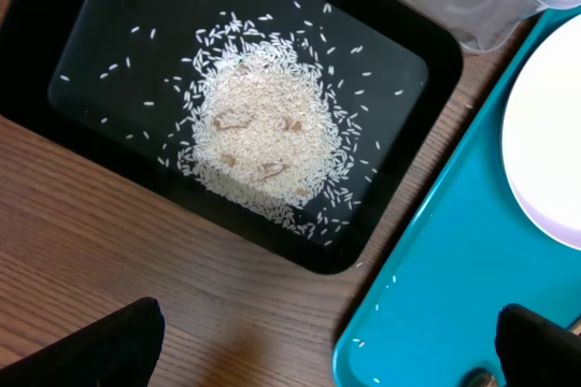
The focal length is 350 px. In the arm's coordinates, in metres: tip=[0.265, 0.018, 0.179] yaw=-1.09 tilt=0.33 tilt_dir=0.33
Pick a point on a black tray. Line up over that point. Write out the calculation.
Black tray: at (30, 43)
Spot straight below the gripper: (318, 206)
Gap right in the picture ≈ -0.192 m
Gap up in the picture ≈ 0.112 m
Picture right, in the arm's axes = (cos(yaw), sin(yaw)) = (cos(-1.09), sin(-1.09)) = (0.462, -0.887)
Picture up, in the arm's axes = (-sin(yaw), cos(yaw)) = (0.887, 0.462)
Move = gap right × picture right + gap up × picture up = -0.192 × (0.462, -0.887) + 0.112 × (0.887, 0.462) = (0.011, 0.222) m
Target = tip + move = (0.265, 0.018) + (0.011, 0.222) = (0.276, 0.240) m
Distance to move = √(0.011² + 0.222²) = 0.222 m
Lined up to begin with (within 0.02 m)? 0.222 ≥ 0.02, so no
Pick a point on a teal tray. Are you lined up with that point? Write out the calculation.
Teal tray: at (475, 261)
Spot straight below the gripper: (318, 206)
Gap right in the picture ≈ 0.131 m
Gap up in the picture ≈ -0.047 m
Picture right, in the arm's axes = (cos(yaw), sin(yaw)) = (cos(-1.09), sin(-1.09)) = (0.462, -0.887)
Picture up, in the arm's axes = (-sin(yaw), cos(yaw)) = (0.887, 0.462)
Move = gap right × picture right + gap up × picture up = 0.131 × (0.462, -0.887) + (-0.047) × (0.887, 0.462) = (0.019, -0.138) m
Target = tip + move = (0.265, 0.018) + (0.019, -0.138) = (0.284, -0.120) m
Distance to move = √(0.019² + (-0.138)²) = 0.139 m
Lined up (within 0.02 m)? 0.139 ≥ 0.02, so no
